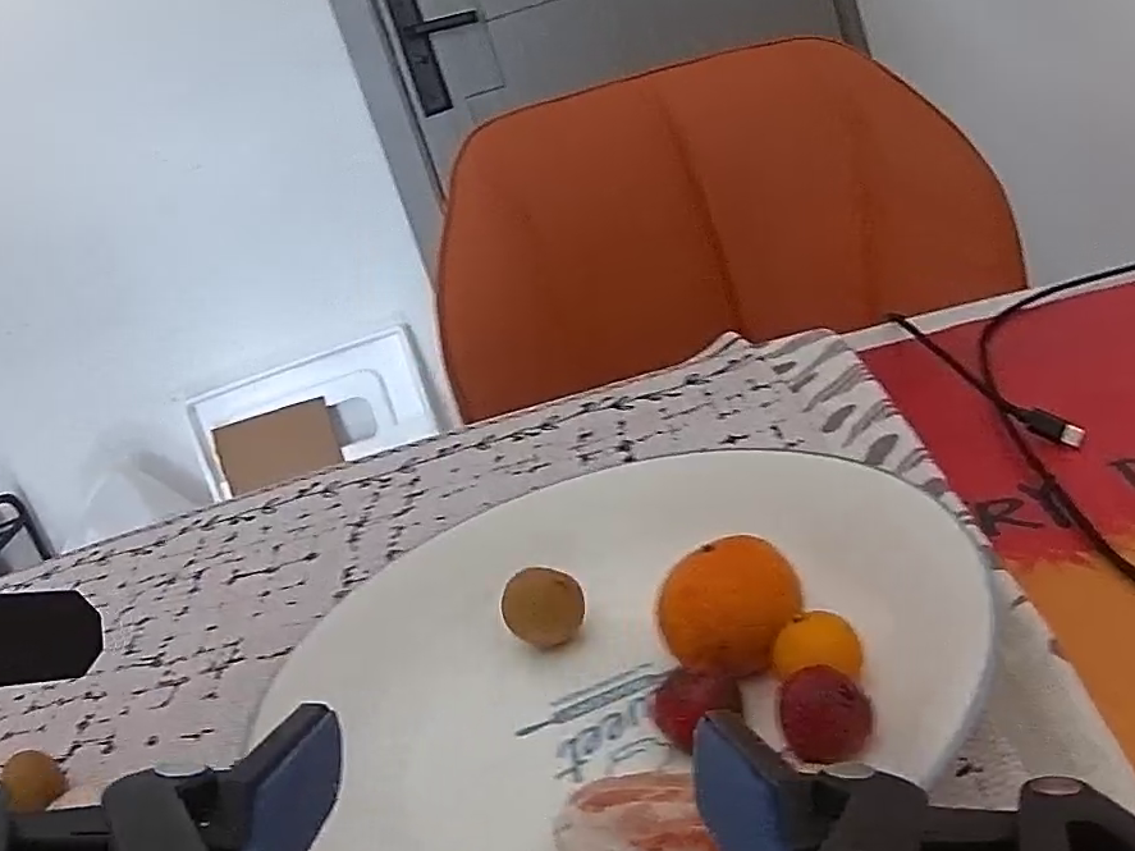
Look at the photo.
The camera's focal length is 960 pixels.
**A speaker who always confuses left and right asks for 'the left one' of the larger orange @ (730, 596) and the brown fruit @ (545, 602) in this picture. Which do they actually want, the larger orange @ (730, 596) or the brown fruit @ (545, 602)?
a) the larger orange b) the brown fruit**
a

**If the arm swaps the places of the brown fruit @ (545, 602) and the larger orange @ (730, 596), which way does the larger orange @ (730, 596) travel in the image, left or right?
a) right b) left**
b

